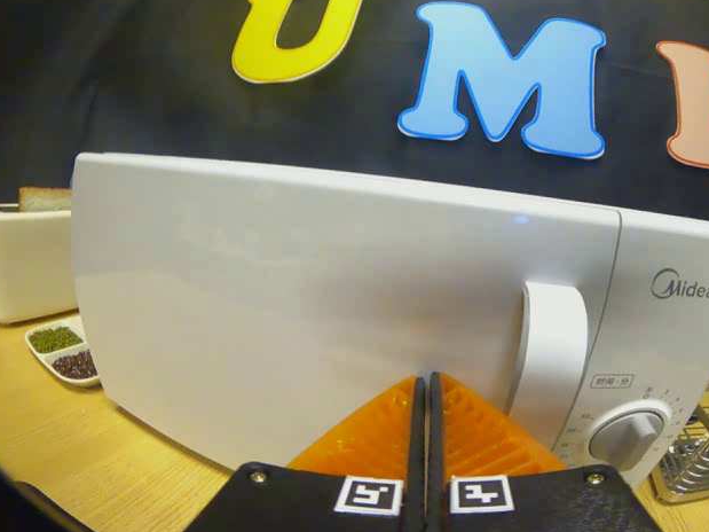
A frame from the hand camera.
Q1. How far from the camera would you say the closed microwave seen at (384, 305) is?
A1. 13.6 cm.

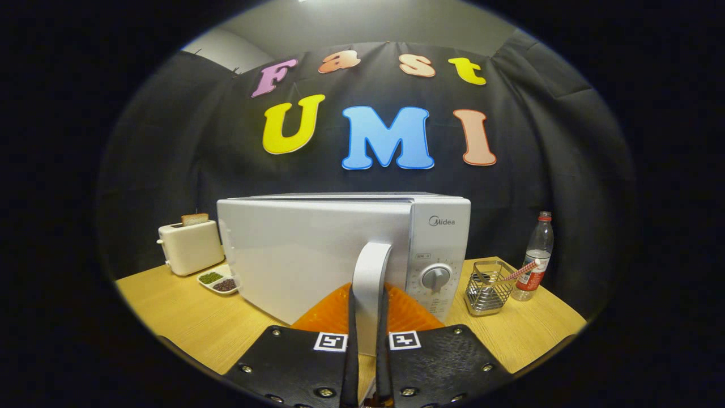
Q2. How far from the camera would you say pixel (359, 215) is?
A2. 14.0 cm.

